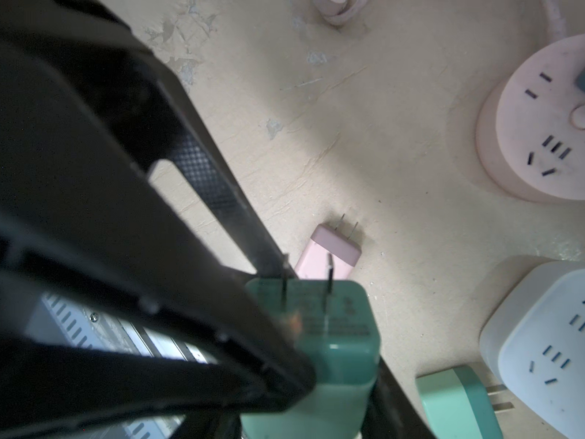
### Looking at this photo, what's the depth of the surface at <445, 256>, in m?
0.199 m

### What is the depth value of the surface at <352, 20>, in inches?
8.4 in

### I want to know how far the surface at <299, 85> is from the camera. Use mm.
226 mm

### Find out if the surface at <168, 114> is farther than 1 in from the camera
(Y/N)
Y

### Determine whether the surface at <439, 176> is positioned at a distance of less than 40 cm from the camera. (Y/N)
Y

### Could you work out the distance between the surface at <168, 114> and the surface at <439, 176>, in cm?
20.4 cm

